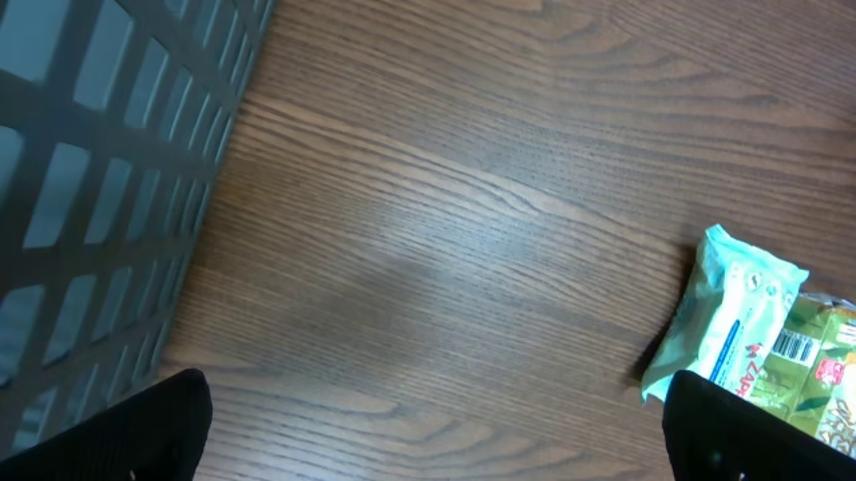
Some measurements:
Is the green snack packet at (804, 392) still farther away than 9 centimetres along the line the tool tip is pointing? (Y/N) Y
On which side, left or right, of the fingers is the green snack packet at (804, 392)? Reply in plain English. Relative to the end effector, the green snack packet at (804, 392) falls on the right.
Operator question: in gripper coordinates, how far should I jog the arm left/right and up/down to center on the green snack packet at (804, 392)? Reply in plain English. To center the green snack packet at (804, 392) on the tool axis, the gripper moves 27.5 centimetres right and 16.6 centimetres down.
